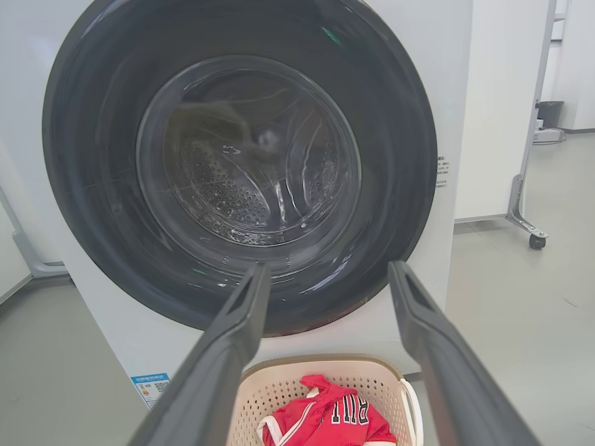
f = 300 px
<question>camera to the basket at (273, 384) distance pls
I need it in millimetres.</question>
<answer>501 mm</answer>
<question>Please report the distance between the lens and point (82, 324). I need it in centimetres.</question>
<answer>79.2 cm</answer>
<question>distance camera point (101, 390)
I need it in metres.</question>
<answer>0.612 m</answer>
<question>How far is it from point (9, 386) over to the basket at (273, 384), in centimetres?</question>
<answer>55.6 cm</answer>
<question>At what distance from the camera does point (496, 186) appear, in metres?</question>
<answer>1.038 m</answer>
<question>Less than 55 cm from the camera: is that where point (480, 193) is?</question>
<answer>no</answer>
